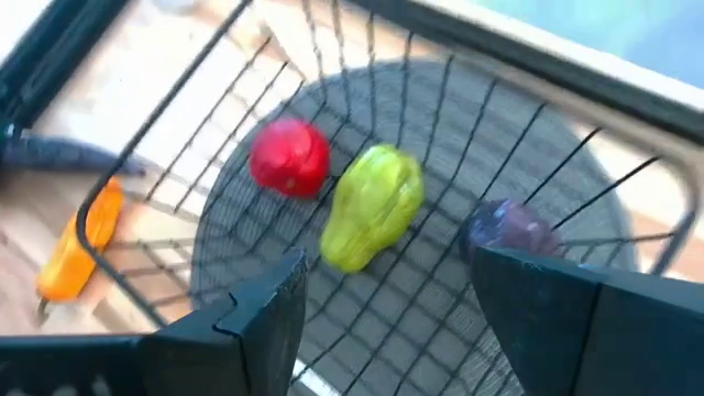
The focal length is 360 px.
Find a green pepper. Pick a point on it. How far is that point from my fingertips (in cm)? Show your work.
Where the fingertips would meet: pixel (392, 259), depth ≈ 10.9 cm
Green pepper: pixel (374, 206), depth ≈ 25.8 cm
Forward = object depth − fingertip depth = 25.8 − 10.9 = 14.9 cm
Right of the fingertips ≈ 0.1 cm
Down from the fingertips ≈ -1.3 cm
Straight-line distance = √(forward² + right² + down²) = √(14.9² + 0.1² + (-1.3)²) = 15.0 cm
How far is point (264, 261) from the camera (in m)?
0.328
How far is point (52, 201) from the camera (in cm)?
39.0
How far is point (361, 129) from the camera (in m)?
0.343
